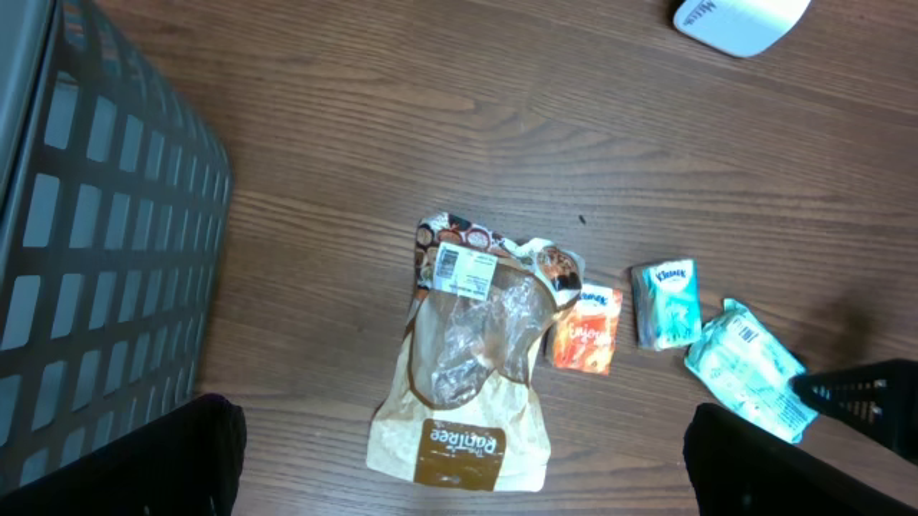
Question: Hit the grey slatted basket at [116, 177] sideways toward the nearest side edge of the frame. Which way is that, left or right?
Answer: left

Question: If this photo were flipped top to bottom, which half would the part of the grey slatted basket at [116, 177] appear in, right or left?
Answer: left

